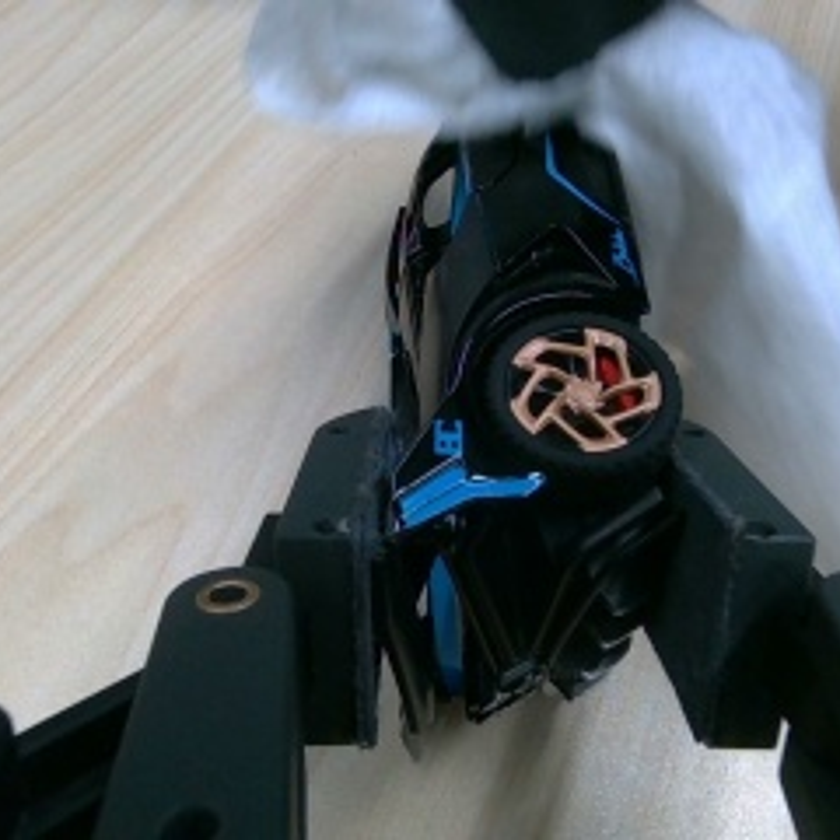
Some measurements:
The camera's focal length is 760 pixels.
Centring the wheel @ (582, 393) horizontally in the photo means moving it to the left.
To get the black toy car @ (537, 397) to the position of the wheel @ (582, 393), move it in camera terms 0.4 centimetres right, 0.0 centimetres up and 0.2 centimetres back.
